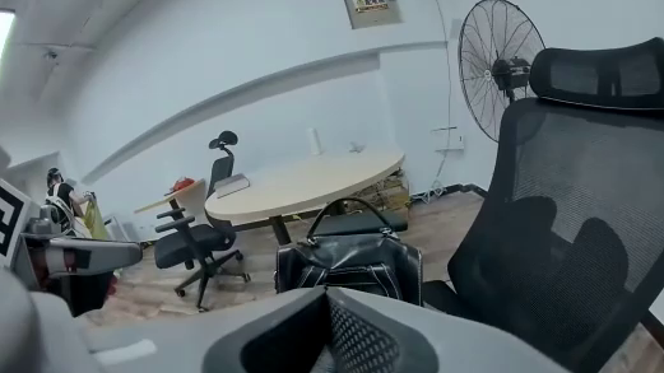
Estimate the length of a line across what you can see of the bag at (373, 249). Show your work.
Physical span ≈ 19.1 cm
Edges: (297, 243), (421, 254)
Span in the image = √((421 - 297)² + (254 - 243)²) = 124 px
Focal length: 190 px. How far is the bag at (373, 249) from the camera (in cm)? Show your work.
Distance from the camera = focal length × physical span / span in the image = 190 × 19.1 / 124 = 29.3 cm
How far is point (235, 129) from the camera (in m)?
1.673
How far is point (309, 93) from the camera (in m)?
1.548
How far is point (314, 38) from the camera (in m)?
1.272
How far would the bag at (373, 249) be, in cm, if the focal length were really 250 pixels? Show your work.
Distance from the camera = focal length × physical span / span in the image = 250 × 19.1 / 124 = 38.5 cm
